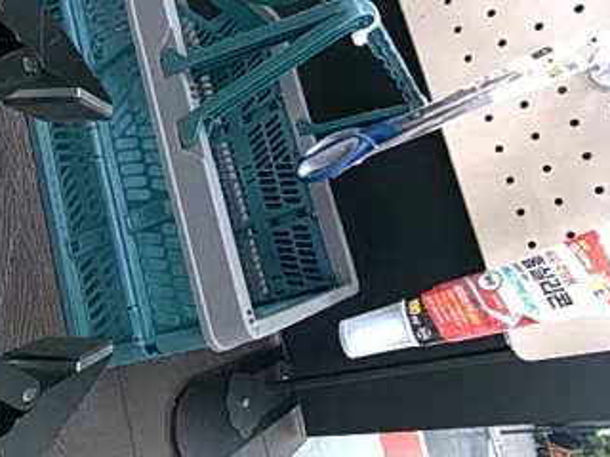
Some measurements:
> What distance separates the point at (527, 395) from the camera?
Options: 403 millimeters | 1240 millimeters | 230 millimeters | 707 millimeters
403 millimeters
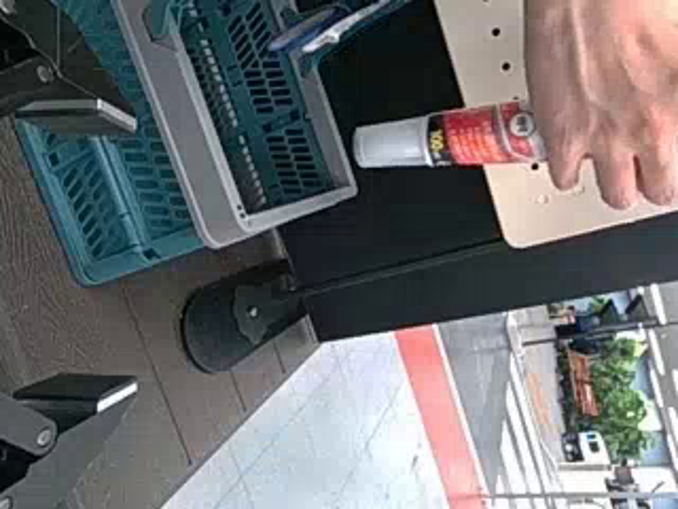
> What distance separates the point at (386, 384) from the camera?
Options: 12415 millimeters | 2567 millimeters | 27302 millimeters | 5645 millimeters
2567 millimeters
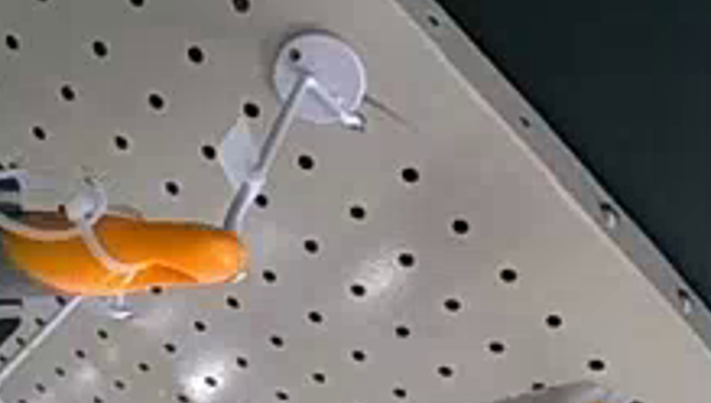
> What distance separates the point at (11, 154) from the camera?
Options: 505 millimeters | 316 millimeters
316 millimeters
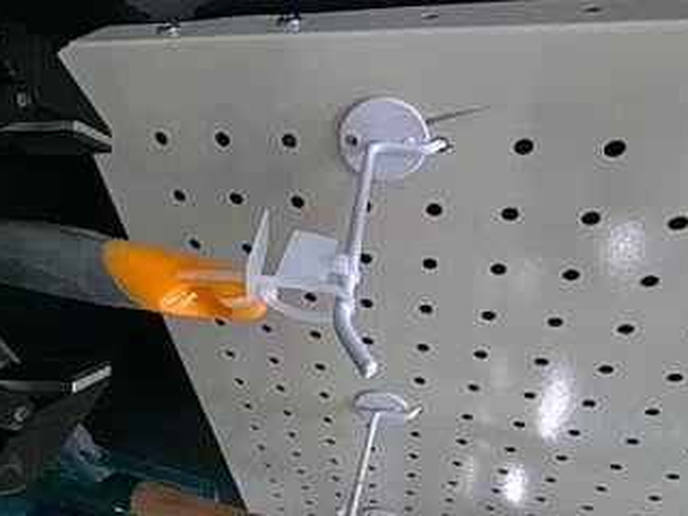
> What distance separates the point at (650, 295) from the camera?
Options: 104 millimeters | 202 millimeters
202 millimeters
